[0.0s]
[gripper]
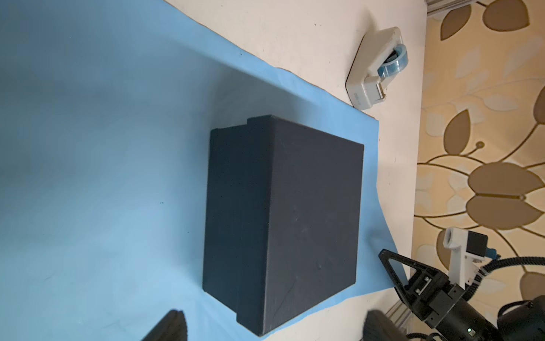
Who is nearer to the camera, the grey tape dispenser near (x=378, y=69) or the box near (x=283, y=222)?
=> the box
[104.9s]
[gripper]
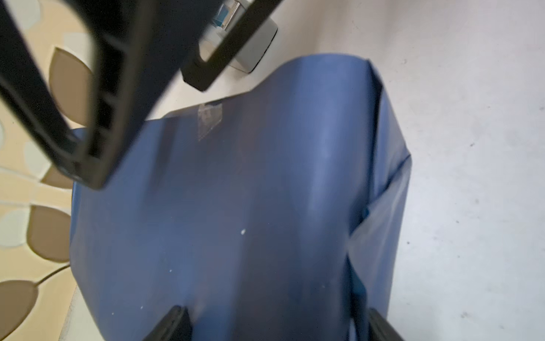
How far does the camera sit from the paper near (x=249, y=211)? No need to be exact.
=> 10 centimeters
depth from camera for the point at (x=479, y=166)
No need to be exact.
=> 12 centimeters
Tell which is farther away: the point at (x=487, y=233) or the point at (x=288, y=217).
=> the point at (x=487, y=233)
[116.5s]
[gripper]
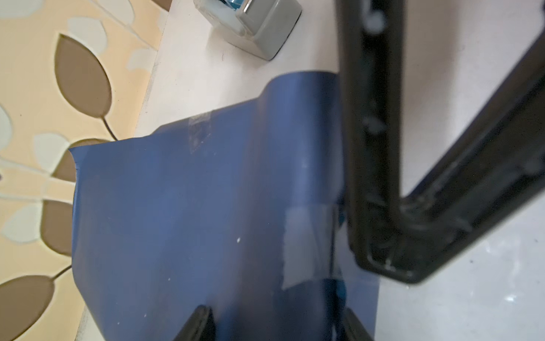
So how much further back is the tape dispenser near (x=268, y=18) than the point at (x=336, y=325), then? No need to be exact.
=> 14 centimeters
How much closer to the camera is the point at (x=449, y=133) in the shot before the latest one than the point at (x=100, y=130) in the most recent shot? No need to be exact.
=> 29 centimeters
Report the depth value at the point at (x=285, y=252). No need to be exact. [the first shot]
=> 17 centimeters
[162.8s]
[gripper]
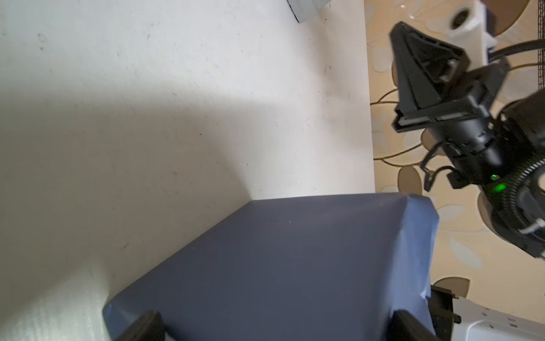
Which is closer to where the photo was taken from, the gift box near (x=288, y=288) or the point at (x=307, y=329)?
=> the point at (x=307, y=329)
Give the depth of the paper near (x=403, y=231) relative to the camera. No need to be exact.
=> 12 centimeters
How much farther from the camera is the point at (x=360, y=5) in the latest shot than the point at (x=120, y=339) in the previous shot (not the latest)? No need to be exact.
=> 44 centimeters
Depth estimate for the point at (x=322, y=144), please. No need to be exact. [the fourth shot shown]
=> 36 centimeters
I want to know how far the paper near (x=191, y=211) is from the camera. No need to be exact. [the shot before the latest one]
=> 13 centimeters
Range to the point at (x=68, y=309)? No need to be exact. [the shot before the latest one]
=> 38 centimeters
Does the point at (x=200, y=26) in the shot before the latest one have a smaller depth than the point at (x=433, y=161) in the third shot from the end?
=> no
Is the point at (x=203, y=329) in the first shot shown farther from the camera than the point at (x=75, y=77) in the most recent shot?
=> yes
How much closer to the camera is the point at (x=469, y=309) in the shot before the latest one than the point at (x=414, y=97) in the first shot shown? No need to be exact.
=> 51 centimeters
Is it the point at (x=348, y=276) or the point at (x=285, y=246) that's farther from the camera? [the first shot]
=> the point at (x=348, y=276)
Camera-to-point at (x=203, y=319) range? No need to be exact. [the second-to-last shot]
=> 8 centimeters
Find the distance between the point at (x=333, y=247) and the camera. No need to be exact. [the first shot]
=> 21 centimeters
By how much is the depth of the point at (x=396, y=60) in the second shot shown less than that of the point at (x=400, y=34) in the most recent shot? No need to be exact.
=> 9 centimeters
